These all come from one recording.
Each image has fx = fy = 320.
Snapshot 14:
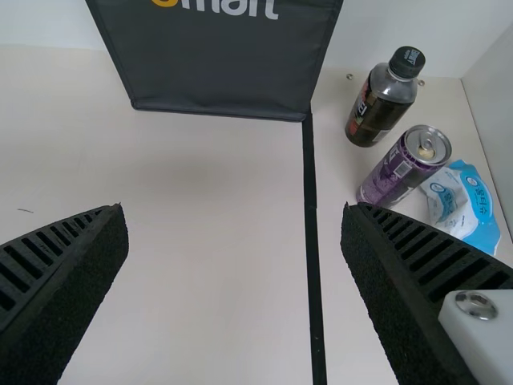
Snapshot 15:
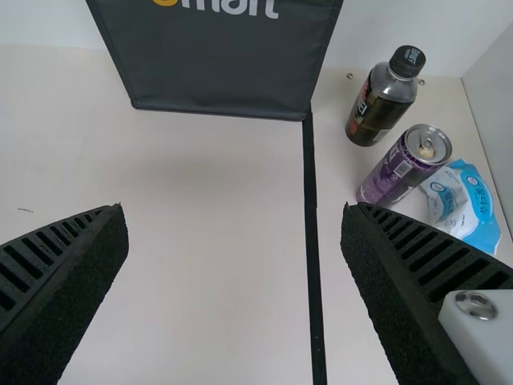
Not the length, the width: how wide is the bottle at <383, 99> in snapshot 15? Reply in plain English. 2.8 inches or so.
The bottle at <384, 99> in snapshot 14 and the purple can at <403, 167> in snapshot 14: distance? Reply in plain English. Around 4.6 inches.
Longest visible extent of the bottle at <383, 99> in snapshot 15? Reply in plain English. That's around 6.6 inches.
